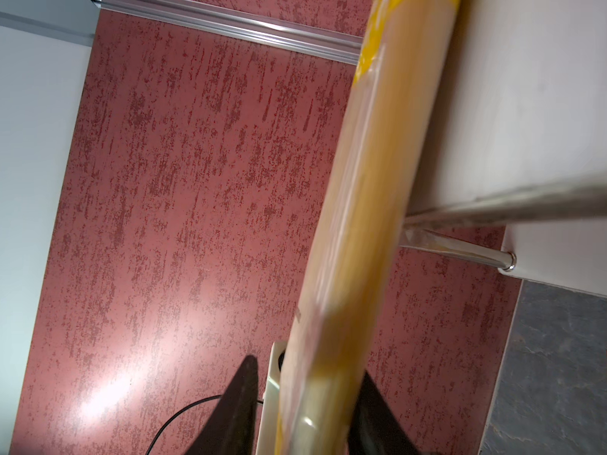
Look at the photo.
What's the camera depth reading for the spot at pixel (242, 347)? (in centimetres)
54.3 cm

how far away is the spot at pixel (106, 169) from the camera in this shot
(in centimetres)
54.2 cm

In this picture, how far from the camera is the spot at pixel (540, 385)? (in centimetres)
39.1 cm

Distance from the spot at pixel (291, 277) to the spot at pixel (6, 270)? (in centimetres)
65.5 cm

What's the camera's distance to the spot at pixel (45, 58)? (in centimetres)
54.7 cm

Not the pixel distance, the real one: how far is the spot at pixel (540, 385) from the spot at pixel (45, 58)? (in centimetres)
109.8 cm

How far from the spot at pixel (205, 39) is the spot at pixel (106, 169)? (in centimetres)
33.8 cm

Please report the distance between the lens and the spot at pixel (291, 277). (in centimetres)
53.4 cm

